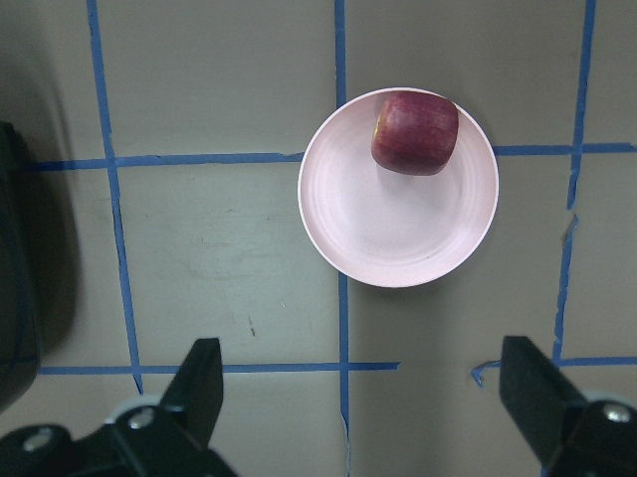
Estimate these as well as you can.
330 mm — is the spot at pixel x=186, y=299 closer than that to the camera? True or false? False.
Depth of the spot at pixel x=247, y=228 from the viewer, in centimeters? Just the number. 49.8
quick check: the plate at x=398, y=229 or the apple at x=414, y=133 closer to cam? apple
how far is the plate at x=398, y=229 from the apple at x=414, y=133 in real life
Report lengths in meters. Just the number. 0.124
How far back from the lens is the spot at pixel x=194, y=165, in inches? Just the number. 19.0
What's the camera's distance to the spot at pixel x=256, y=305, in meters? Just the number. 0.517
